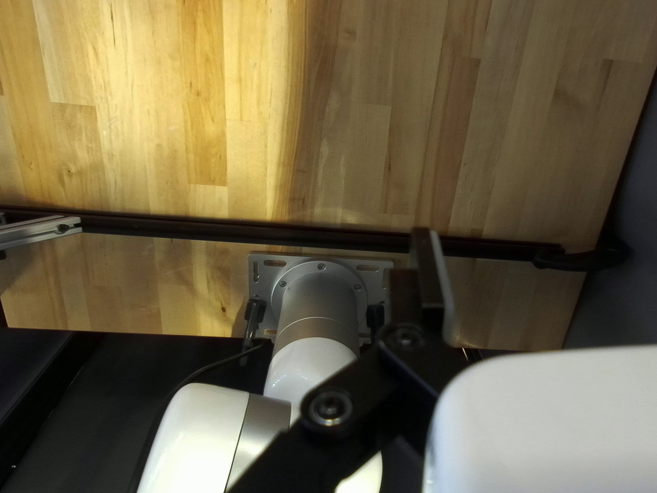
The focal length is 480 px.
<question>Of point x=27, y=454 and point x=312, y=427, which sits deeper in the scene?</question>
<answer>point x=27, y=454</answer>
<question>Of point x=39, y=293 and point x=314, y=89, which sits deeper in the scene?</question>
<answer>point x=39, y=293</answer>
<question>Of point x=185, y=53 and point x=263, y=442, which sits deeper in the scene?</question>
<answer>point x=185, y=53</answer>
<question>the depth at point x=136, y=135? A rough figure will do.</question>
<answer>22 in</answer>
<question>how far is point x=314, y=89 from point x=185, y=53 in real life
A rough figure will do.</question>
<answer>5 in</answer>
